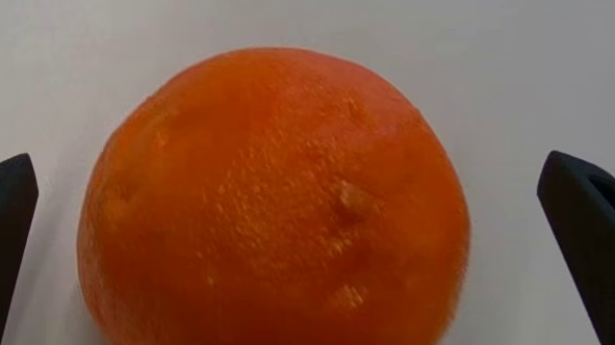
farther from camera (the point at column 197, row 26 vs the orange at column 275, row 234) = the point at column 197, row 26
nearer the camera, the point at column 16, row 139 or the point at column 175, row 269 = the point at column 175, row 269
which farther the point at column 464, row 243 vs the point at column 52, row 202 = the point at column 52, row 202
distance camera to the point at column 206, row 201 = 4.1 inches
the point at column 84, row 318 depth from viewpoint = 6.1 inches
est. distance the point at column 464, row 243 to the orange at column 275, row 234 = 1.5 inches
